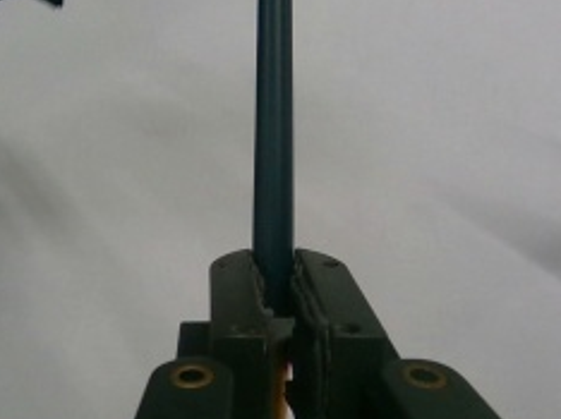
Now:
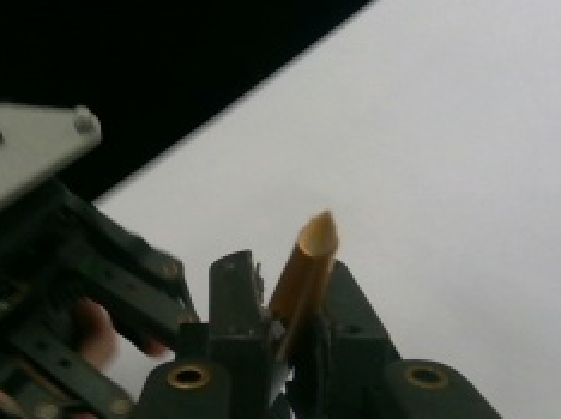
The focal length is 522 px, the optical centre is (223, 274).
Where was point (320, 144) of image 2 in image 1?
[153, 14]
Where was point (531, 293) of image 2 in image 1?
[313, 156]
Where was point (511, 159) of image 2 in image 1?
[319, 48]
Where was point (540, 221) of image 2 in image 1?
[331, 100]
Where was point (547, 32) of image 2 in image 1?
out of view
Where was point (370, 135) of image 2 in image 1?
[202, 12]
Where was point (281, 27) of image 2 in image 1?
out of view
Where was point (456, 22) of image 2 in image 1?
out of view
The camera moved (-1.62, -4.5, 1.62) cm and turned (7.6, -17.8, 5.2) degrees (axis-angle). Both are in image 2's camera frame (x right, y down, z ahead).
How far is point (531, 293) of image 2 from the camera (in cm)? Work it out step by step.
Same point in image 1: (313, 156)
Lens distortion: small
Corrected for the turn = (313, 156) rotated by (-7.6, 17.8, -5.2) degrees = (482, 203)
Disparity in y = 203 − 293 = -90 px
Pixels from centre = 203 − 274 = -71 px
Depth = (focal length × move down − pixels from centre × move ahead) / disparity = (522 × (-4.5) − (-71) × 1.62) / (-90) = (-2349 − (-115.02)) / (-90) = -2233.98 / (-90) = 24.8 cm
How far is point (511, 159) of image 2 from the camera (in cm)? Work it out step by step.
Same point in image 1: (319, 48)
Lens distortion: small
Corrected for the turn = (319, 48) rotated by (-7.6, 17.8, -5.2) degrees = (473, 92)
Disparity in y = 92 − 159 = -67 px
Pixels from centre = 92 − 274 = -182 px
Depth = (focal length × move down − pixels from centre × move ahead) / disparity = (522 × (-4.5) − (-182) × 1.62) / (-67) = (-2349 − (-294.84)) / (-67) = -2054.16 / (-67) = 30.7 cm
